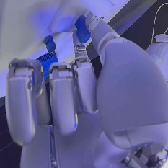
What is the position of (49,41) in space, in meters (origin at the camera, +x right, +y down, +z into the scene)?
(-0.051, -0.046, 0.130)

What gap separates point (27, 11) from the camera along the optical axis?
0.072 metres

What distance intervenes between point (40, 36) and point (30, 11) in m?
0.042

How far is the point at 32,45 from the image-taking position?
0.119m

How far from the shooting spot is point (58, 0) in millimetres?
84

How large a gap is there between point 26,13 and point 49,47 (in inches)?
2.35

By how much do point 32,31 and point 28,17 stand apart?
20mm

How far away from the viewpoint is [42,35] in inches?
4.59

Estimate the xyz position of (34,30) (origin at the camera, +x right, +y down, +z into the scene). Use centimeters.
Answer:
(-6.0, -4.5, 9.9)

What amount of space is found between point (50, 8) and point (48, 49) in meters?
0.053

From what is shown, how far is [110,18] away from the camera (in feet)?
0.665

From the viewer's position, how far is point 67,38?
170 mm

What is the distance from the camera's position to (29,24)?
0.284ft

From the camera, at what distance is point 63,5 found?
0.298ft

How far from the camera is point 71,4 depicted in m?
0.094

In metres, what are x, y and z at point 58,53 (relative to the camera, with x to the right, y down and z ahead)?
(-0.056, -0.049, 0.201)
